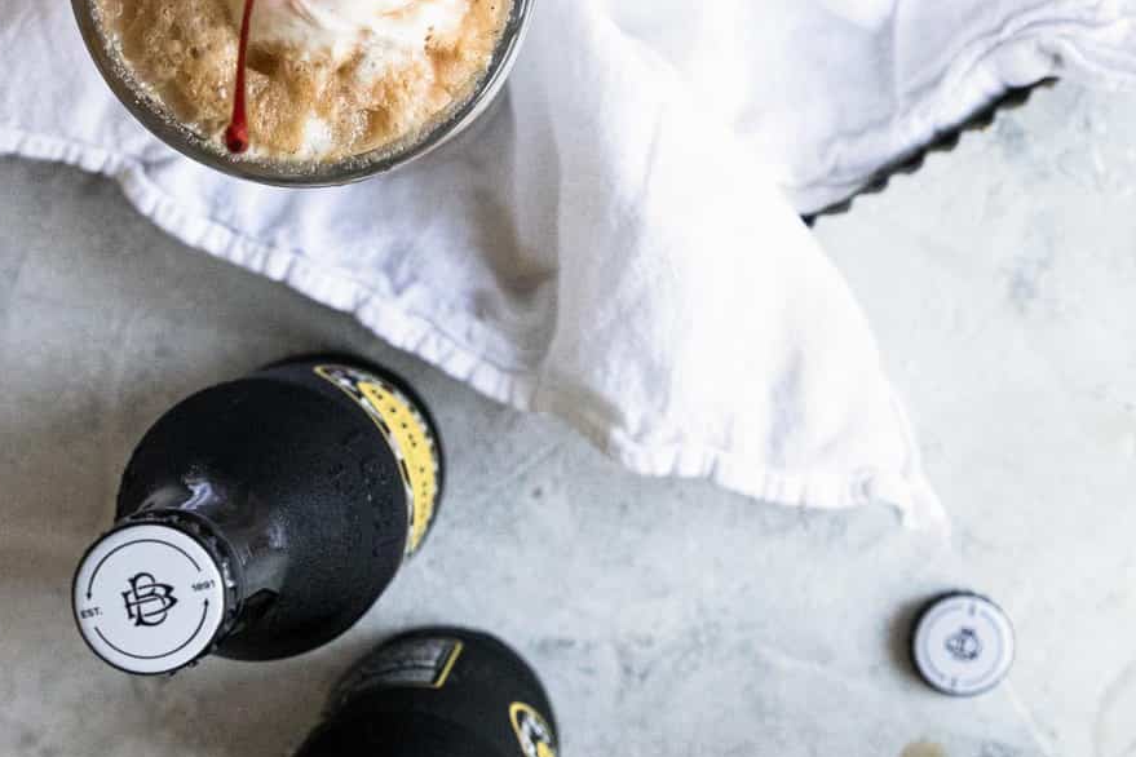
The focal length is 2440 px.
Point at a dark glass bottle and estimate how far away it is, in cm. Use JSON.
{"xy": [261, 516], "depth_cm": 54.8}
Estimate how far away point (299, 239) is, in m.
0.59
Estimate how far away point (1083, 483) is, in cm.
63.1
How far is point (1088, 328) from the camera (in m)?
0.63
